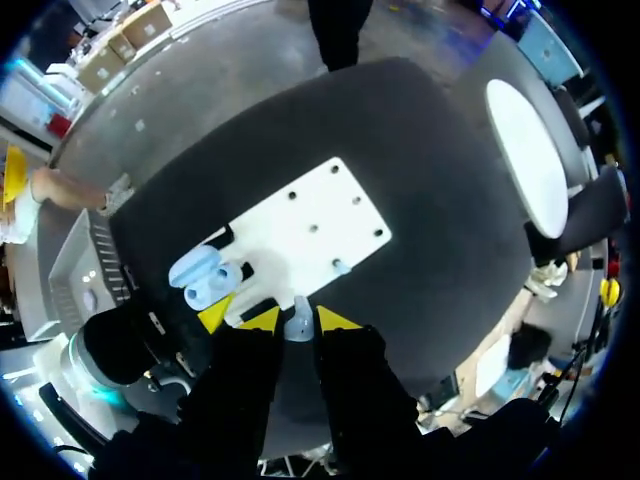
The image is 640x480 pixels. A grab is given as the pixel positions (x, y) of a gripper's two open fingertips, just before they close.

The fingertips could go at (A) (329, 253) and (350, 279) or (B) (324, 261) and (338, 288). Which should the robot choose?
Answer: A

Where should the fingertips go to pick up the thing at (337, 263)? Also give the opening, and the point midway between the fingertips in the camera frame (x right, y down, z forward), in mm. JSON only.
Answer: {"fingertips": [[330, 274], [349, 258]], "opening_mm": 36, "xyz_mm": [47, 48, 305]}

